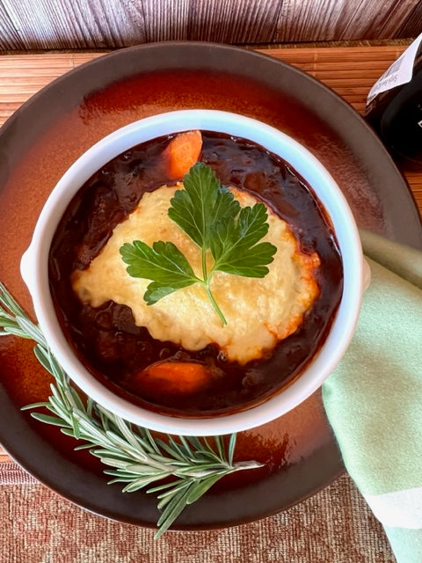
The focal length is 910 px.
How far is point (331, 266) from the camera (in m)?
0.352
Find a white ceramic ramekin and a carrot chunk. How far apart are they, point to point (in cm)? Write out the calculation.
White ceramic ramekin: pixel (272, 144), depth: about 34.5 cm
Carrot chunk: pixel (170, 378), depth: about 35.3 cm
Difference in the image plane: about 9.7 cm
Depth difference = 35.3 - 34.5 = 0.8 cm
Total distance = sqrt(difference in the image plane^2 + depth difference^2) = sqrt(9.7^2 + 0.8^2) = 9.7 cm
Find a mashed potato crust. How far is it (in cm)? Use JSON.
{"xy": [192, 303], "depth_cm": 35.0}
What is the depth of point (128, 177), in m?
0.354
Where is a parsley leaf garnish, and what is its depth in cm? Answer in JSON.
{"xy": [208, 234], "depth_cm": 34.2}
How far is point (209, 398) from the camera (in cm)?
35.4
